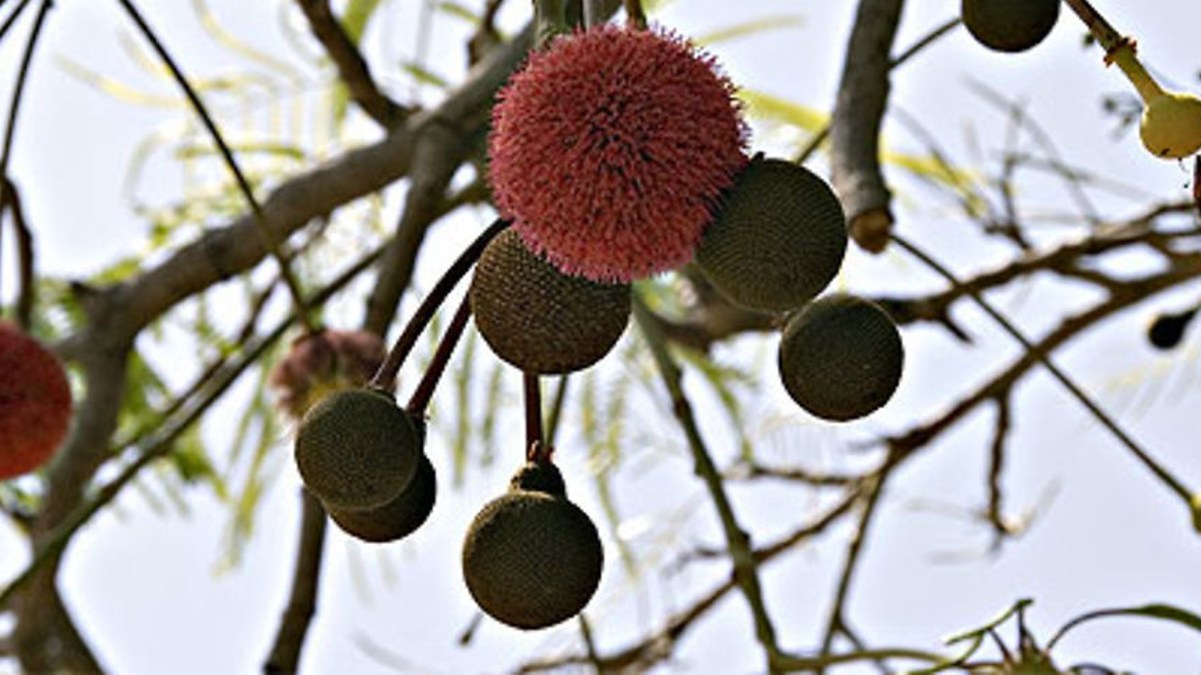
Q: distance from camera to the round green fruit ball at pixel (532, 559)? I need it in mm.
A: 449 mm
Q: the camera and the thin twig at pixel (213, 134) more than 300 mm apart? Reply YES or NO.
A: YES
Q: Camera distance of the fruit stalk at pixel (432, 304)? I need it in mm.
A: 460 mm
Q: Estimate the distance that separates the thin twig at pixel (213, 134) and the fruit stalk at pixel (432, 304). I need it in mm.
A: 195 mm
